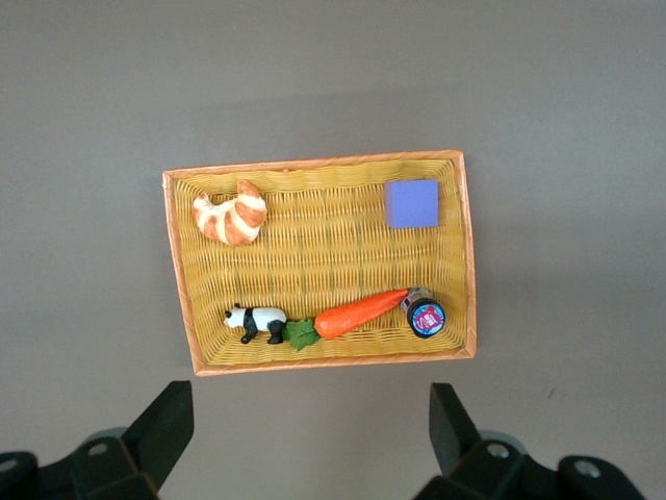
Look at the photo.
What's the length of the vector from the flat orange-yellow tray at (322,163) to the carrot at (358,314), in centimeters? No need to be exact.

Just about 22 cm.

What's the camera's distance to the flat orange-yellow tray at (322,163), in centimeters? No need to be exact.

Roughly 53 cm.

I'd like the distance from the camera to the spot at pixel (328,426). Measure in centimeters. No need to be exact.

Somewhere near 64 cm.

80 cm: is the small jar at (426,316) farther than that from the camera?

nope

